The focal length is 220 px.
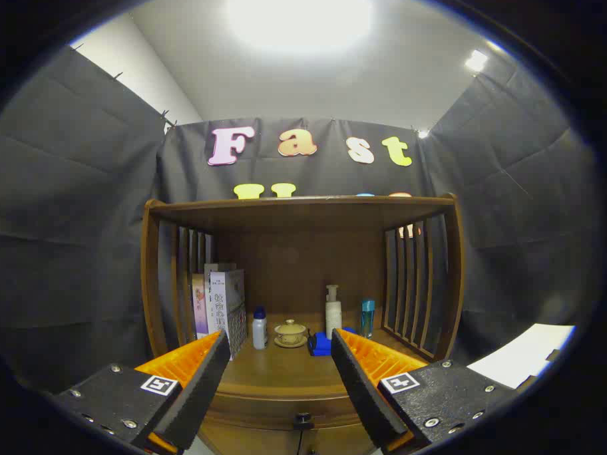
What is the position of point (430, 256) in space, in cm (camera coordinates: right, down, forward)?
(27.1, 6.4, 40.2)

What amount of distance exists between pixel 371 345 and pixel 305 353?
436 mm

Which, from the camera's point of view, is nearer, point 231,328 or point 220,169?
point 231,328

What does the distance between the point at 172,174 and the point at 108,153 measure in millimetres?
422

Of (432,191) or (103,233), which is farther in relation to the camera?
(432,191)

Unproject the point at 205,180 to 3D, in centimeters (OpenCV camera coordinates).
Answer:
(-53.6, -31.0, 110.9)

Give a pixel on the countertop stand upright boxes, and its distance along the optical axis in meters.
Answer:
(225, 304), 0.402 meters

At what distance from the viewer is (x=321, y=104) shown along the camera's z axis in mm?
2326

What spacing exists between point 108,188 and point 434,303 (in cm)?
182.3

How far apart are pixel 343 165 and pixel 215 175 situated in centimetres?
75.5

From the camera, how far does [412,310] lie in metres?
0.446

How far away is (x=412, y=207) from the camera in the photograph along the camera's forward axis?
34.7 centimetres

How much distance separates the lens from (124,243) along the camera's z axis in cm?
71.1

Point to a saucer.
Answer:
[296, 344]

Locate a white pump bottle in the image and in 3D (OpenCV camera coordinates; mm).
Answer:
(333,312), at (84, 253, 526)

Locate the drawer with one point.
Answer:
[245,443]

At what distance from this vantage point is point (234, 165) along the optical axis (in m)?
1.190

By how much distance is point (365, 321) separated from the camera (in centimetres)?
51.5

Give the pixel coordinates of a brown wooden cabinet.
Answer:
(299, 225)

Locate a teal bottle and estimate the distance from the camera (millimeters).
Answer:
[367,316], 515 millimeters

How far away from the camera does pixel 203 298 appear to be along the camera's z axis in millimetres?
433

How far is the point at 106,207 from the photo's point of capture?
0.648m

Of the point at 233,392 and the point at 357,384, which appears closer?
the point at 357,384
